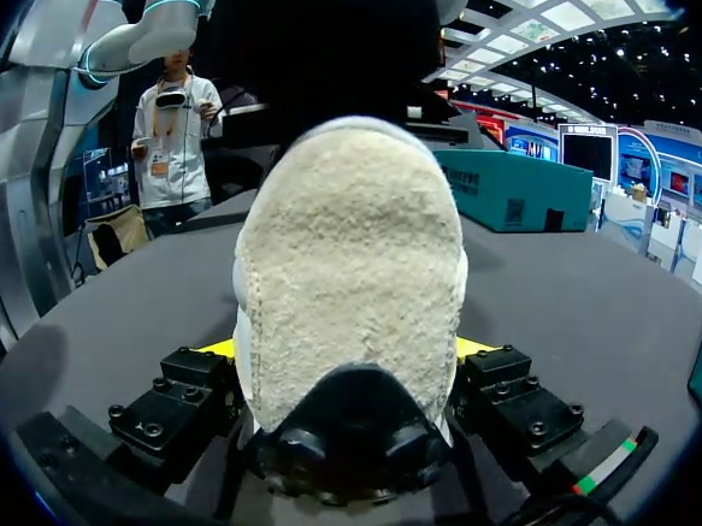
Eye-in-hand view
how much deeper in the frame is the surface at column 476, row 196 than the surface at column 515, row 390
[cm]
about 38.8 centimetres
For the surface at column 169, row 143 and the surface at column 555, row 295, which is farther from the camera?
the surface at column 169, row 143
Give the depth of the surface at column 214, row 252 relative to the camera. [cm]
about 31.7 centimetres
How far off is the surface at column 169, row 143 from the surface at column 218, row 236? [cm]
about 101.1 centimetres
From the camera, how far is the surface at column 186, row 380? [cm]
about 6.5 centimetres
